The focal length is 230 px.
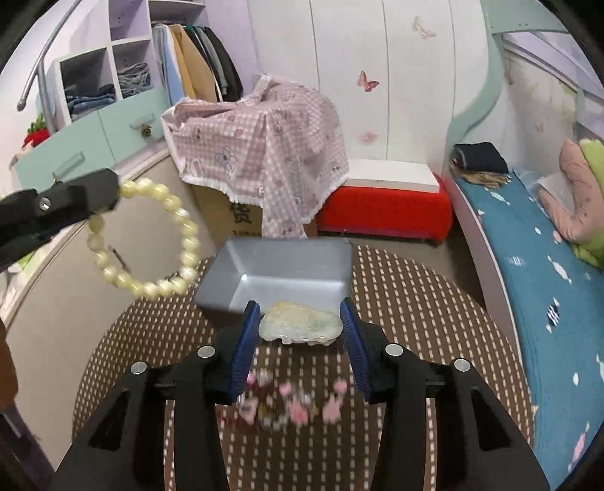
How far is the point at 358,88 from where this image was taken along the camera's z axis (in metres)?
1.06

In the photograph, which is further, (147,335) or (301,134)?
(301,134)

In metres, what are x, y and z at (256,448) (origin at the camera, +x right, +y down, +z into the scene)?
(-0.037, 0.174, 0.149)

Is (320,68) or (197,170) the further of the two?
(320,68)

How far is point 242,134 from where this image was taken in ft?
2.18

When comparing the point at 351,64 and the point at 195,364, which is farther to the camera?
the point at 351,64

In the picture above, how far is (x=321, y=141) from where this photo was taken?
37.95 inches

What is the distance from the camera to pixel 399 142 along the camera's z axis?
4.017 ft

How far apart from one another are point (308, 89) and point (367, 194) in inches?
24.57

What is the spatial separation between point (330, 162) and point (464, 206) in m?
0.72

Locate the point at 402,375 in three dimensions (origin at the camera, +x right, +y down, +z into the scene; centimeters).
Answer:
(3.3, 3.9, 6.1)

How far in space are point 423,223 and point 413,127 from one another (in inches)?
23.09

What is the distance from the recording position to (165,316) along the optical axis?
0.27 m

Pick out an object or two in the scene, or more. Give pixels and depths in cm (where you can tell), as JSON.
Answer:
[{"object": "bead bracelet", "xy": [150, 241]}, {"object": "gray box", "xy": [286, 272], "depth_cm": 28.5}, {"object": "table", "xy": [415, 302], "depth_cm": 24.0}, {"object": "pale green stone", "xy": [299, 324], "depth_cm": 11.5}]

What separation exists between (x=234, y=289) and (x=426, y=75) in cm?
143.0

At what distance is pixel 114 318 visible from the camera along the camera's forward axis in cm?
59.4

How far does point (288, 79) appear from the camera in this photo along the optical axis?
3.549 feet

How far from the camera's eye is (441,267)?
113.2 cm
